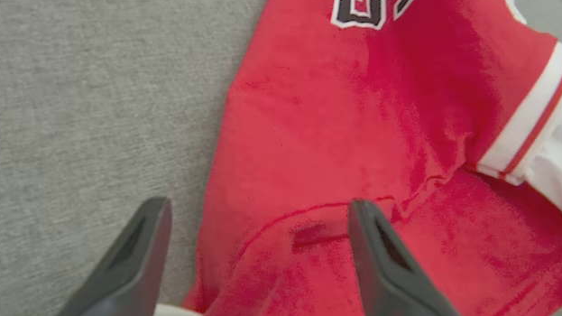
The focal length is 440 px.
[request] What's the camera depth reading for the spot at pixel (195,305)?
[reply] about 136mm
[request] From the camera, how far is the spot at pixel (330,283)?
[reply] about 166mm
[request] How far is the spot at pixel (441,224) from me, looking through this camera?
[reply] about 211mm
